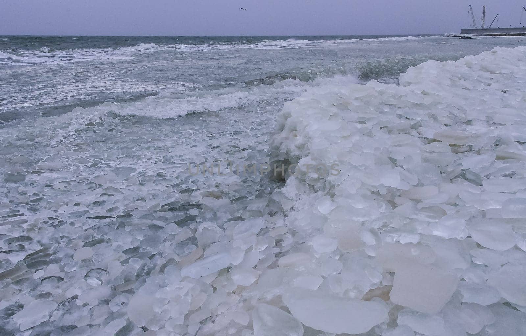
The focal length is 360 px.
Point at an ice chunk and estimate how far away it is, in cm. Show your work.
Location: (423, 287)
Edges: (392, 287), (456, 287)
Apparent size = 456 - 392 = 64 px
True size ~ 28.0 cm
Distance = focal length * true size / apparent size = 360 * 28.0 / 64 = 157.5 cm
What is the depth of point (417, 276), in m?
1.65
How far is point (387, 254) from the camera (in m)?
1.84
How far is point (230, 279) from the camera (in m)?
2.13
